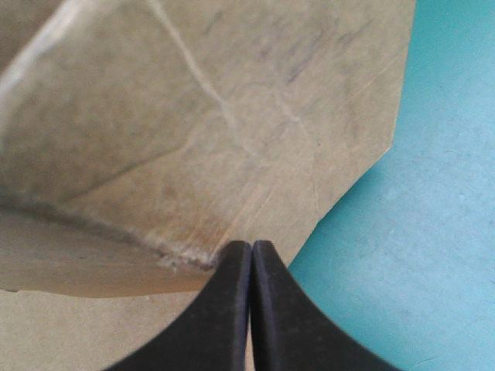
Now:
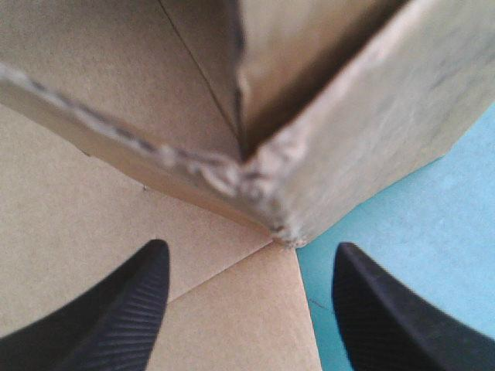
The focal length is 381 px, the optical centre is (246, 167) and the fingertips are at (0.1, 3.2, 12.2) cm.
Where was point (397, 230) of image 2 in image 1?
[353, 246]
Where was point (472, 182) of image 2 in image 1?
[415, 190]
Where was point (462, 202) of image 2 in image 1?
[409, 210]
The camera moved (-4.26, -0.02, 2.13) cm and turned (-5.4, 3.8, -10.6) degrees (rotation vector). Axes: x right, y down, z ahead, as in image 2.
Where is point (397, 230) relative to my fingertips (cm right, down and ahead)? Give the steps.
Match in image 1: (353, 246)
Lens distortion: small
Corrected for the turn = (353, 246) rotated by (5.4, -3.8, 10.6) degrees = (312, 224)
Parallax in x = 312 − 397 = -85 px
Pixels from centre = 312 − 246 = 66 px
Depth = (focal length × move right − pixels from centre × move ahead) ÷ parallax = (381 × (-4.26) − 66 × 2.13) ÷ (-85) = (-1623.06 − 140.58) ÷ (-85) = -1763.64 ÷ (-85) = 20.7 cm
Right of the camera = (x − centre x) × depth ÷ focal length = (397 − 246) × 20.7 ÷ 381 = 8.2 cm
Down from the camera = (y − centre y) × depth ÷ focal length = (230 − 167) × 20.7 ÷ 381 = 3.4 cm
From the fingertips = (right, down, depth) − fingertips = (8.2, 3.4, 20.7) − (0.1, 3.2, 12.2) = (8.1, 0.2, 8.5) cm
If I closed now, would that point be between the fingertips? no
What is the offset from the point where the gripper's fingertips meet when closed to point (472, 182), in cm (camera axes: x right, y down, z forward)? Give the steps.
Match in image 1: (415, 190)
Lens distortion: small
Corrected for the turn = (415, 190) rotated by (5.4, -3.8, 10.6) degrees = (381, 182)
Parallax in x = 381 − 472 = -91 px
Pixels from centre = 381 − 246 = 135 px
Depth = (focal length × move right − pixels from centre × move ahead) ÷ parallax = (381 × (-4.26) − 135 × 2.13) ÷ (-91) = (-1623.06 − 287.55) ÷ (-91) = -1910.61 ÷ (-91) = 21.0 cm
Right of the camera ≈ 12.3 cm
Down from the camera ≈ 0.8 cm
From the fingertips = (right, down, depth) − fingertips = (12.3, 0.8, 21.0) − (0.1, 3.2, 12.2) = (12.2, -2.4, 8.8) cm
If I closed now, would that point be between the fingertips? no
